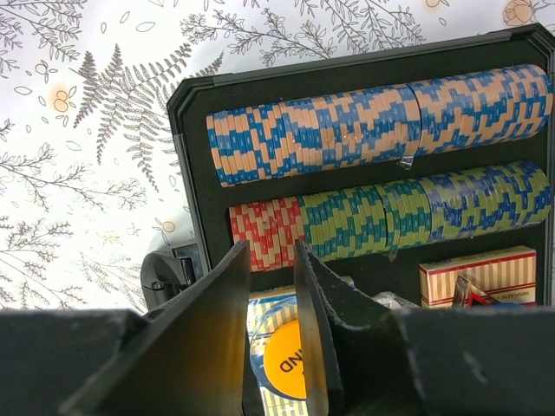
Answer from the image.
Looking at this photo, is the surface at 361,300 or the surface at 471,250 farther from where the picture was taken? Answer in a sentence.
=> Seen from the camera, of the surface at 361,300 and the surface at 471,250 the further one is the surface at 471,250.
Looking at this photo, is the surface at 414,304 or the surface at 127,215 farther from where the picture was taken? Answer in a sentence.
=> Seen from the camera, of the surface at 414,304 and the surface at 127,215 the further one is the surface at 127,215.
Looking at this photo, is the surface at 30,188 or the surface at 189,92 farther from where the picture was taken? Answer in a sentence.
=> Seen from the camera, of the surface at 30,188 and the surface at 189,92 the further one is the surface at 30,188.
